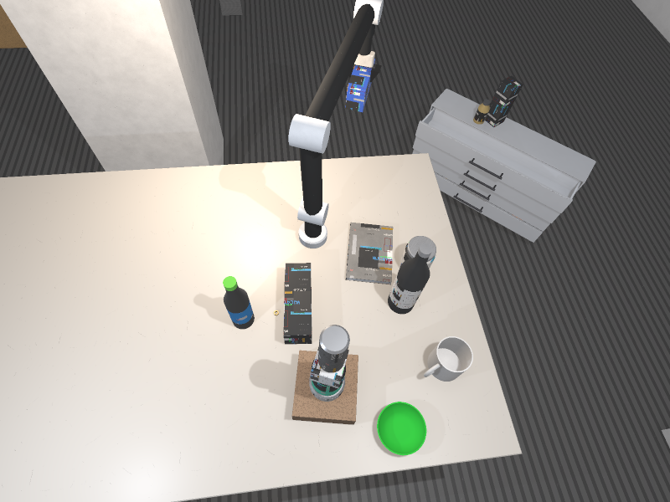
How long would a straight line from the mug @ <450, 358> to the can @ <332, 348> be?
1: 0.26m 2: 1.08m 3: 0.13m 4: 0.53m
Answer: 4
Which one is closer up, point <462, 131> or point <388, 443>?
1: point <388, 443> 2: point <462, 131>
Answer: 1
Is the can @ <332, 348> in excess of 0.33m from the lens?
1: Yes 2: No
Answer: 1
Of the box @ <358, 88> and the mug @ <450, 358>, which is a longer way from the camera?
1: the box 2: the mug
Answer: 1
Who's closer to the camera, point <256, 148> or point <300, 277>?
1: point <300, 277> 2: point <256, 148>
Answer: 1
Quick one: point <347, 113> nearer the lens than point <388, 252>?
1: Yes 2: No
Answer: 2
The book @ <369, 253> — depth?
1: 0.17m 2: 0.65m 3: 1.26m 4: 0.33m
Answer: 3
the depth at point <379, 437>?
1: 2.79m 2: 0.99m 3: 1.66m
Answer: 2
